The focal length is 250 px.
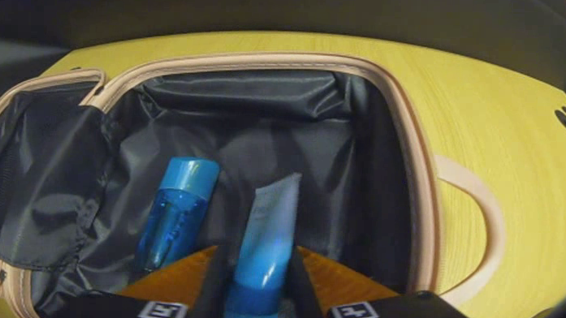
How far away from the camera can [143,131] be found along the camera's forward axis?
0.202 m

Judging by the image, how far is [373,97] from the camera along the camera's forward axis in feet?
0.624

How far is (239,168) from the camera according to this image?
0.632 feet

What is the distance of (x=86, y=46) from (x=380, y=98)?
617 mm

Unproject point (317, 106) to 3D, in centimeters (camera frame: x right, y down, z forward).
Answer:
(3.1, -5.1, 20.7)

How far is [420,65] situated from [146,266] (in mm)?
427

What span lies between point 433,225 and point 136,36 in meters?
0.562

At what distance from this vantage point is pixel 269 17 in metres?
0.332

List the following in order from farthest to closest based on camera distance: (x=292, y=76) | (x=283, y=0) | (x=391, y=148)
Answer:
(x=283, y=0)
(x=292, y=76)
(x=391, y=148)

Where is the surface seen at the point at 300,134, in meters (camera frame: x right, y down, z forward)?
(0.016, -0.024, 0.211)

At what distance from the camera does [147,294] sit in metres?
0.071

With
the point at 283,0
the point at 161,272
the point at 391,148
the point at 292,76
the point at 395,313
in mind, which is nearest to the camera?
the point at 395,313

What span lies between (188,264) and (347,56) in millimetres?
211

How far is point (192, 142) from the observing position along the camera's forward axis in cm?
20.4

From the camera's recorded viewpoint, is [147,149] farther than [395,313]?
Yes

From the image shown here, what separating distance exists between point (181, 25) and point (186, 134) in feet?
1.006

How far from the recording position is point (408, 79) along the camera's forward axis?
279mm

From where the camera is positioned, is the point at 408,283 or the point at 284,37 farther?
the point at 284,37

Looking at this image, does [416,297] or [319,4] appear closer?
[416,297]

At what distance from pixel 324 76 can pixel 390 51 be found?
0.220 m

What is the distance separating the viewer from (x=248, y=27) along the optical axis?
1.193 ft

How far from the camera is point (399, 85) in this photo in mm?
170

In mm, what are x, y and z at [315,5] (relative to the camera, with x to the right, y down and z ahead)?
(58, -260, 290)
